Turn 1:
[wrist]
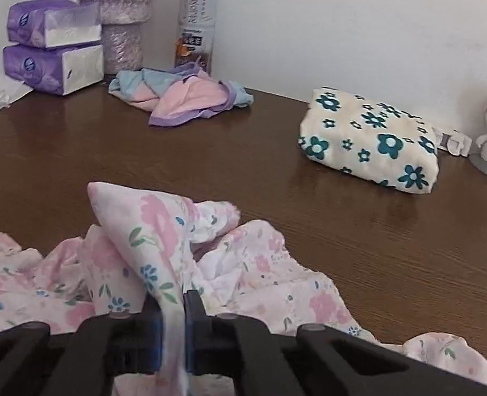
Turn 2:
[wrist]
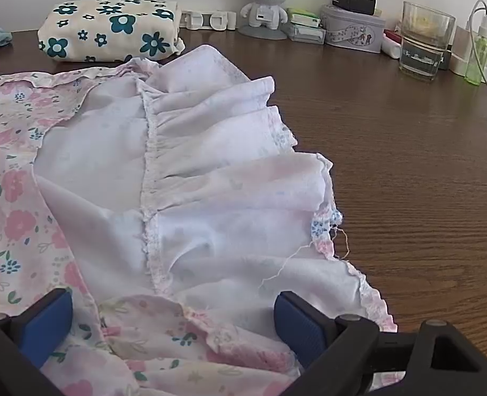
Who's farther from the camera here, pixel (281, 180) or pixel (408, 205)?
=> Pixel (408, 205).
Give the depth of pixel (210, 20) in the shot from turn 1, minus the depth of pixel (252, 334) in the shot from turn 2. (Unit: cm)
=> 46.7 centimeters.
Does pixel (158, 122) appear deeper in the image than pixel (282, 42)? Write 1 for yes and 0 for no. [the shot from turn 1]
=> 0
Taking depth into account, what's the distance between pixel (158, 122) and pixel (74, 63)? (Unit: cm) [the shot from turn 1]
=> Around 18.2 centimeters.
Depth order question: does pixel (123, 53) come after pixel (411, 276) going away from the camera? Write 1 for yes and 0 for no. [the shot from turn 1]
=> 1
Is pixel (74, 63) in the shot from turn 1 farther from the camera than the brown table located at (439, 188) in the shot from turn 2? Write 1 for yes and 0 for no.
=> 1
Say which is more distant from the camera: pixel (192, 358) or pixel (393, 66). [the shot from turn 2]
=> Pixel (393, 66).
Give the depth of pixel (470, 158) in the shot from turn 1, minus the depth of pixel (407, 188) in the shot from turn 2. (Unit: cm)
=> 29.5 centimeters.
